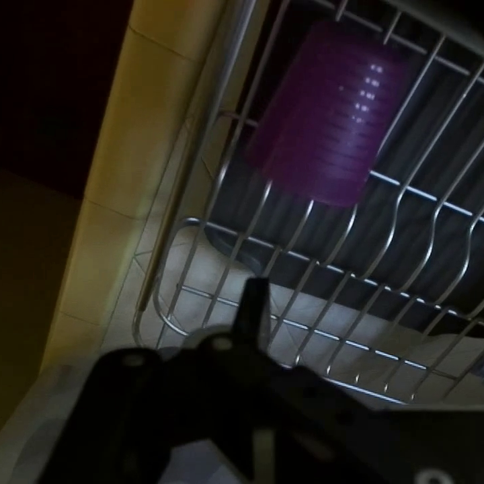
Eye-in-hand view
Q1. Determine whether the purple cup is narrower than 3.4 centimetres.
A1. Nope

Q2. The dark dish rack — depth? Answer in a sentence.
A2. It's about 36.7 centimetres away.

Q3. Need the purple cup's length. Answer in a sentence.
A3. My estimate is 10.8 centimetres.

